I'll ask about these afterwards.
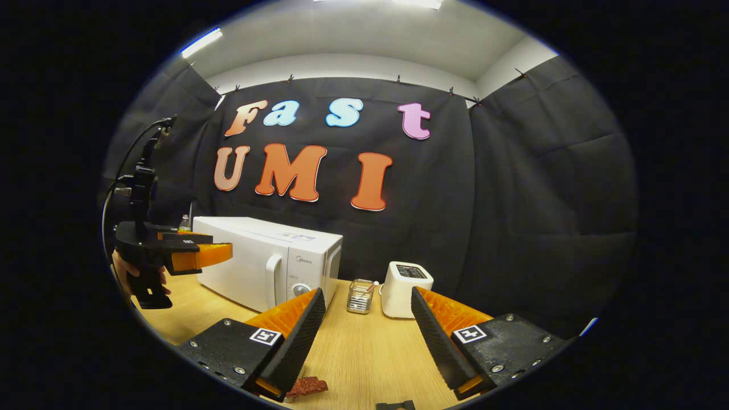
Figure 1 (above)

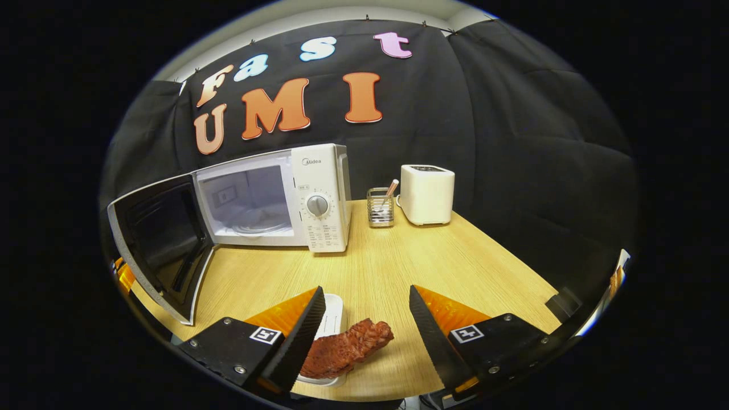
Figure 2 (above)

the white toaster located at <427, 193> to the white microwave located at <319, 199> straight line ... 261 mm
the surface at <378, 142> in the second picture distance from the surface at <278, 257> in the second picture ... 594 mm
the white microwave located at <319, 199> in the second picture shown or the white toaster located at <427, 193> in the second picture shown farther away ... the white toaster
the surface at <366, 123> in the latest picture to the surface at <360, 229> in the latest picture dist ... 483 mm
